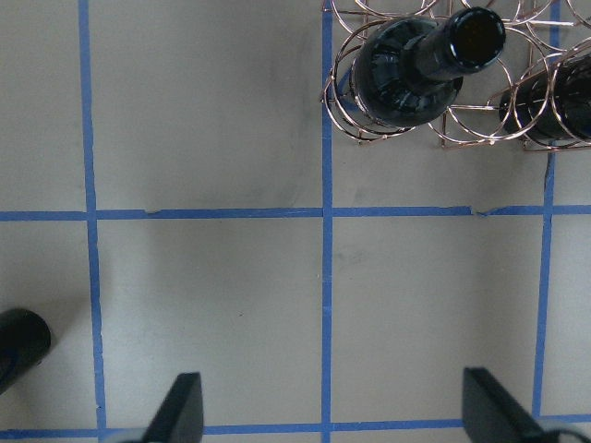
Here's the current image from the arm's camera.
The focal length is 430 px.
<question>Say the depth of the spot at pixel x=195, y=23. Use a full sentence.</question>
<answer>The z-distance from the camera to the spot at pixel x=195, y=23 is 0.425 m.</answer>
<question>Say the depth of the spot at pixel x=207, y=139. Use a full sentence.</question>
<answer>The z-distance from the camera to the spot at pixel x=207, y=139 is 0.437 m.</answer>
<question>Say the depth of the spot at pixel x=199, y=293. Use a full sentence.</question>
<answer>The z-distance from the camera to the spot at pixel x=199, y=293 is 0.453 m.</answer>
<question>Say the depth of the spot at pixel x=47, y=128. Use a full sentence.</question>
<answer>The z-distance from the camera to the spot at pixel x=47, y=128 is 0.430 m.</answer>
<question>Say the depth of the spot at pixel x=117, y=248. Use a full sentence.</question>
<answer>The z-distance from the camera to the spot at pixel x=117, y=248 is 0.445 m.</answer>
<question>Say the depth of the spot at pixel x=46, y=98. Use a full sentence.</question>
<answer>The z-distance from the camera to the spot at pixel x=46, y=98 is 0.427 m.</answer>
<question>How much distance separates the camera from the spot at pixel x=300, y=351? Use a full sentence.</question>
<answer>The distance between the lens and the spot at pixel x=300, y=351 is 0.463 m.</answer>
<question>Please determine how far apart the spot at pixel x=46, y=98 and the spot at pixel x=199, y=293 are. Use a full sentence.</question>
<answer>Measured point to point, the spot at pixel x=46, y=98 and the spot at pixel x=199, y=293 are 0.251 m apart.</answer>
